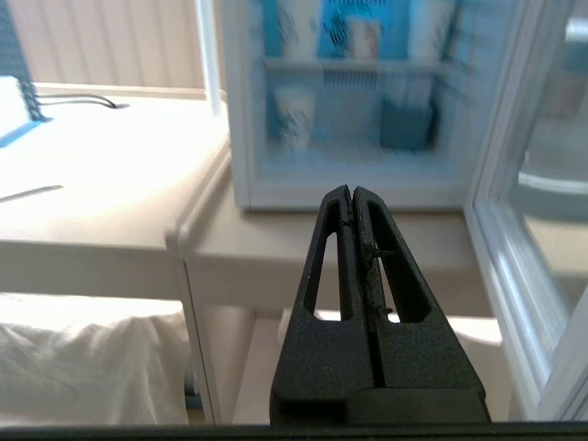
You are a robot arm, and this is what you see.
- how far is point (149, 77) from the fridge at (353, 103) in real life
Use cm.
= 66.5
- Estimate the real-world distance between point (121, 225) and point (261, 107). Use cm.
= 25.6
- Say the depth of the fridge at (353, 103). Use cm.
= 72.6
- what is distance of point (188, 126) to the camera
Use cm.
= 92.8
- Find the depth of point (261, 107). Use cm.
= 54.9
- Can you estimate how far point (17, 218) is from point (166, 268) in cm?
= 23.3
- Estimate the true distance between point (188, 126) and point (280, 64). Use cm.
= 42.0
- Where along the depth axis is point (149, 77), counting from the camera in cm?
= 111.9
